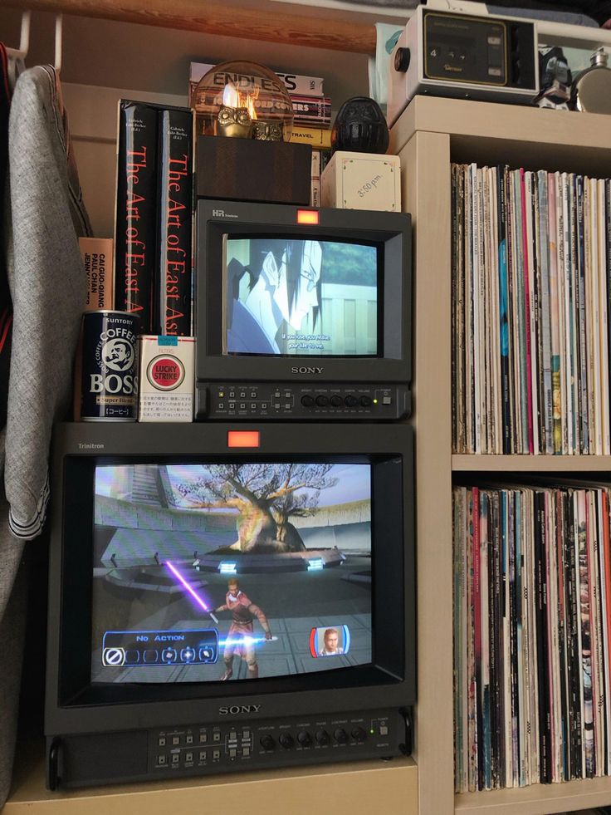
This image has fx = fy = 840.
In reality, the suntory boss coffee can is 5.2 cm wide.
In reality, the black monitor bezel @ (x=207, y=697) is 34.6 cm wide.
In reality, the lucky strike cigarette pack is 5.2 cm wide.
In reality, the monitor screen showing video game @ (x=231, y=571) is 27.2 cm wide.
